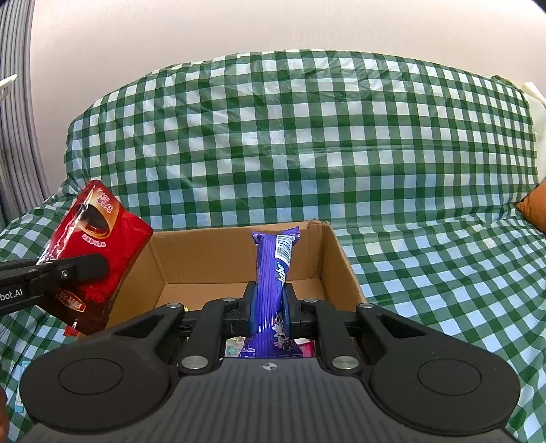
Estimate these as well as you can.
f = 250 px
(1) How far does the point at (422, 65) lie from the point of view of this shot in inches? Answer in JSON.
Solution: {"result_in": 18.4}
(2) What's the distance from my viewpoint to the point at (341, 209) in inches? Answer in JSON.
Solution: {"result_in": 22.0}
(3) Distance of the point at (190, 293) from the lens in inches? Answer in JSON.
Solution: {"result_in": 15.4}
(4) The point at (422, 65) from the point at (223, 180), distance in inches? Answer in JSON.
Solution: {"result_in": 23.4}
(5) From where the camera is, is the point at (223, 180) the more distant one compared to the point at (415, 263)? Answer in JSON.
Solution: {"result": true}
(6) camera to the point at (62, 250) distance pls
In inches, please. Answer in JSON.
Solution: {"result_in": 5.4}
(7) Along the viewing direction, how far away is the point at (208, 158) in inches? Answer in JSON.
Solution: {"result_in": 21.2}
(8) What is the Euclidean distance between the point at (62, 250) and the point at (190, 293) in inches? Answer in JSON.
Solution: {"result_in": 10.6}
